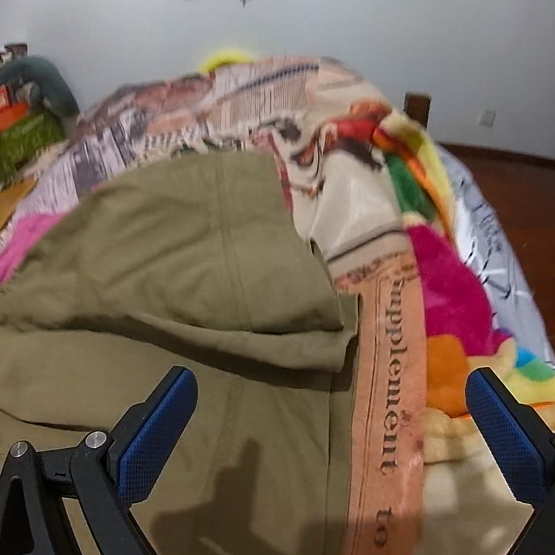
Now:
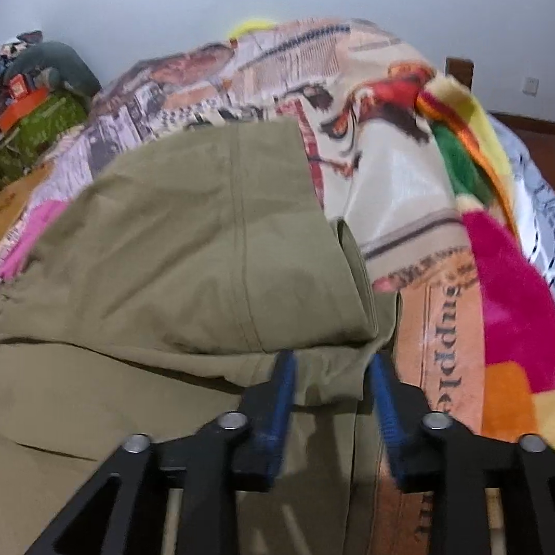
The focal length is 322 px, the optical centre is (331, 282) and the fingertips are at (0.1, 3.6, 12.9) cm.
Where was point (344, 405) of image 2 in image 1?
[322, 371]
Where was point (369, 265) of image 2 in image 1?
[331, 267]
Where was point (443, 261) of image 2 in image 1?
[390, 261]
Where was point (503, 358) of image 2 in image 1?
[441, 332]
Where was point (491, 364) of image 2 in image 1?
[432, 336]
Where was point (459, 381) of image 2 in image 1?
[406, 349]
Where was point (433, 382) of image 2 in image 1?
[385, 350]
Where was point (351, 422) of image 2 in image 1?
[328, 382]
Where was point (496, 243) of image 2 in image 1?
[435, 249]
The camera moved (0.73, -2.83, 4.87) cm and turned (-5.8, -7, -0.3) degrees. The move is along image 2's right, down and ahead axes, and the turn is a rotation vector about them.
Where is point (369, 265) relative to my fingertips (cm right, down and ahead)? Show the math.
Match in image 1: (331, 267)
Lens distortion: small
Without the rotation = (331, 267) rotated by (5.8, 7, 0.3) degrees = (371, 234)
Shift in y = 234 - 265 = -31 px
Pixels from centre = 234 - 282 = -48 px
Depth = (focal length * move down - pixels from centre * move ahead) / shift = (322 * (-2.83) - (-48) * 4.87) / (-31) = (-911.26 - (-233.76)) / (-31) = -677.5 / (-31) = 21.9 cm
Right of the camera = (x - centre x) * depth / focal length = (369 - 331) * 21.9 / 322 = 2.6 cm
Down from the camera = (y - centre y) * depth / focal length = (265 - 282) * 21.9 / 322 = -1.2 cm
From the fingertips = (right, down, depth) - fingertips = (2.6, -1.2, 21.9) - (0.1, 3.6, 12.9) = (2.5, -4.8, 9.0) cm
Is that point where the fingertips would close? no
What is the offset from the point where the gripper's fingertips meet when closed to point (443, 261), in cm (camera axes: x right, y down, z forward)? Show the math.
Match in image 1: (390, 261)
Lens distortion: small
Without the rotation = (390, 261) rotated by (5.8, 7, 0.3) degrees = (433, 227)
Shift in y = 227 - 261 = -34 px
Pixels from centre = 227 - 282 = -55 px
Depth = (focal length * move down - pixels from centre * move ahead) / shift = (322 * (-2.83) - (-55) * 4.87) / (-34) = (-911.26 - (-267.85)) / (-34) = -643.41 / (-34) = 18.9 cm
Right of the camera ≈ 6.9 cm
Down from the camera ≈ -1.3 cm
From the fingertips = (right, down, depth) - fingertips = (6.9, -1.3, 18.9) - (0.1, 3.6, 12.9) = (6.8, -4.9, 6.0) cm
Is that point where the fingertips would close? no
